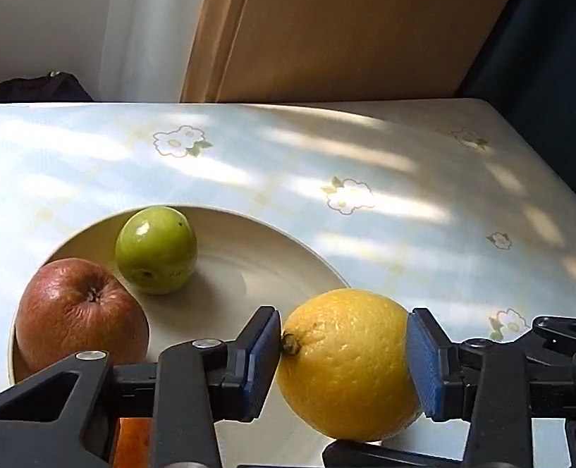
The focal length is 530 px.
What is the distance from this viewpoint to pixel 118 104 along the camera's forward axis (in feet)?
1.335

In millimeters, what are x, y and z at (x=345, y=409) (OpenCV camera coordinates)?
(17, 55, 158)

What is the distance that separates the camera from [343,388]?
0.158 meters

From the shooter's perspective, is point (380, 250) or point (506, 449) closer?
point (506, 449)

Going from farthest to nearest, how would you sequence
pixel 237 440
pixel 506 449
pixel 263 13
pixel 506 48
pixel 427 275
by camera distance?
pixel 506 48 → pixel 263 13 → pixel 427 275 → pixel 237 440 → pixel 506 449

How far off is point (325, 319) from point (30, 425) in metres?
0.112

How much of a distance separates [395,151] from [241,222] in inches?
8.12

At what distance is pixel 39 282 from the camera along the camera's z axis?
0.215 meters

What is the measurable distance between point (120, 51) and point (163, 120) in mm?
535

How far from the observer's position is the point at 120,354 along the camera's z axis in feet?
0.714

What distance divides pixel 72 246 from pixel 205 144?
0.518ft

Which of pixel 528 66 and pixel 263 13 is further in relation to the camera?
pixel 528 66

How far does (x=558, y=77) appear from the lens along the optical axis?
0.558 meters

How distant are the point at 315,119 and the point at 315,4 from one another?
0.104 meters

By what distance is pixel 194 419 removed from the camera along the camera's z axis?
0.080m

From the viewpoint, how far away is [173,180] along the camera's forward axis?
1.196ft

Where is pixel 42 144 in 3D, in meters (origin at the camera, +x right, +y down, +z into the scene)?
(-0.178, -0.061, 0.348)

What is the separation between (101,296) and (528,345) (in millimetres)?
181

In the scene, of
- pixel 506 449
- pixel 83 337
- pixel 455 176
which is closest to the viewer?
pixel 506 449

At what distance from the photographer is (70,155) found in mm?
350

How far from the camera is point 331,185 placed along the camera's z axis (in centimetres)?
41.0

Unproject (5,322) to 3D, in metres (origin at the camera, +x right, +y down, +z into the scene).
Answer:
(-0.154, 0.050, 0.255)

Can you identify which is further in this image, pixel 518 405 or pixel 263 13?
pixel 263 13
